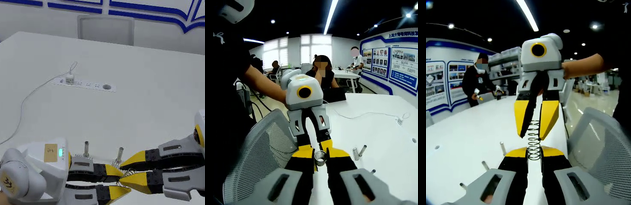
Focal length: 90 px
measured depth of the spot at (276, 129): 28.1 centimeters
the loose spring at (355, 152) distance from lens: 26.7 centimeters
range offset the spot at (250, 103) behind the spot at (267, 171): 10.4 centimeters
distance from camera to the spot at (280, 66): 436.9 centimeters
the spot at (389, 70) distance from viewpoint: 201.2 centimeters
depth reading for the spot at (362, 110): 54.9 centimeters
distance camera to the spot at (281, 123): 30.4 centimeters
